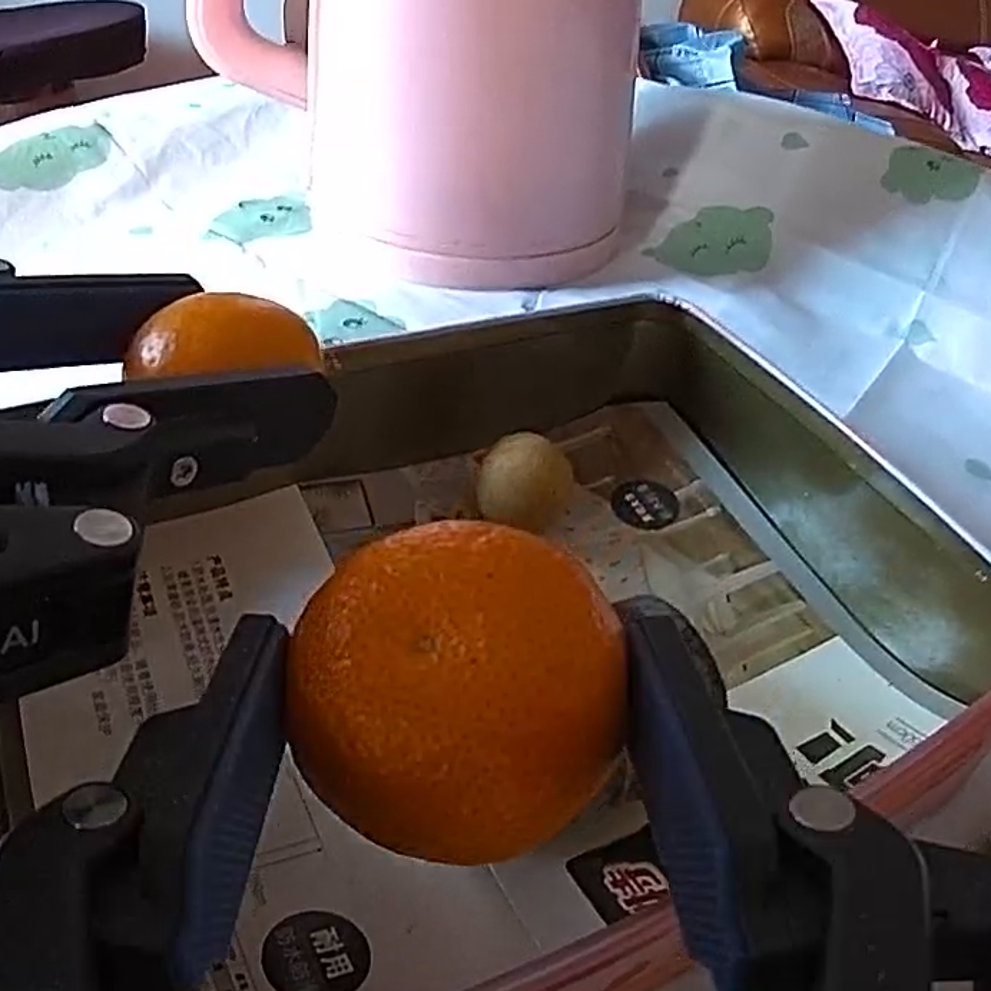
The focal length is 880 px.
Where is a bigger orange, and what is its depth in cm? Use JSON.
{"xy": [458, 680], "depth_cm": 10.2}
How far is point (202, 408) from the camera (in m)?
0.135
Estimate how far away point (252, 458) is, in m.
0.143
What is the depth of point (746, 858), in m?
0.072
